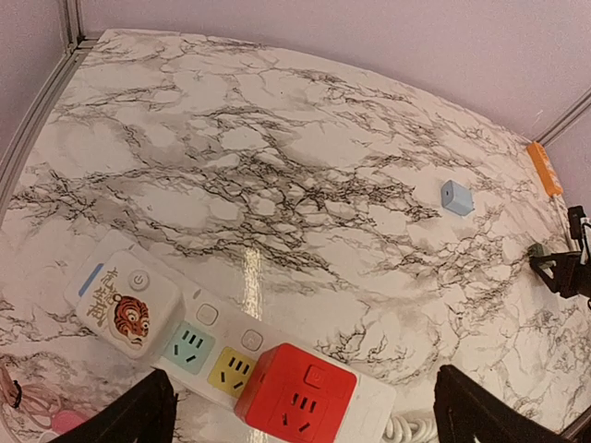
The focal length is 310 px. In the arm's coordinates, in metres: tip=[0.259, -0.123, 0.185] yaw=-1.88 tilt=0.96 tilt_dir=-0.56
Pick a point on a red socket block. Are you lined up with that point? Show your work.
Red socket block: pixel (296, 396)
Going straight down, the gripper lands at: (250, 384)
Offset right in the picture ≈ 0.026 m
Offset up in the picture ≈ -0.006 m
Picture right, in the arm's axes = (cos(yaw), sin(yaw)) = (cos(-1.88), sin(-1.88)) = (-0.304, -0.953)
Picture up, in the arm's axes = (-sin(yaw), cos(yaw)) = (0.953, -0.304)
Move = offset right × picture right + offset up × picture up = 0.026 × (-0.304, -0.953) + (-0.006) × (0.953, -0.304) = (-0.014, -0.023) m
Goal = tip + move = (0.259, -0.123) + (-0.014, -0.023) = (0.245, -0.146) m
Length of the move = √((-0.014)² + (-0.023)²) = 0.027 m
Lined up (within 0.02 m)? 0.027 ≥ 0.02, so no
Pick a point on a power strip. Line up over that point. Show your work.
Power strip: pixel (208, 345)
Going straight down, the gripper lands at: (250, 384)
Offset right in the picture ≈ -0.027 m
Offset up in the picture ≈ 0.029 m
Picture right, in the arm's axes = (cos(yaw), sin(yaw)) = (cos(-1.88), sin(-1.88)) = (-0.304, -0.953)
Picture up, in the arm's axes = (-sin(yaw), cos(yaw)) = (0.953, -0.304)
Move = offset right × picture right + offset up × picture up = -0.027 × (-0.304, -0.953) + 0.029 × (0.953, -0.304) = (0.036, 0.017) m
Goal = tip + move = (0.259, -0.123) + (0.036, 0.017) = (0.295, -0.106) m
Length of the move = √(0.036² + 0.017²) = 0.040 m
Lined up before moving (within 0.02 m)? 0.040 ≥ 0.02, so no
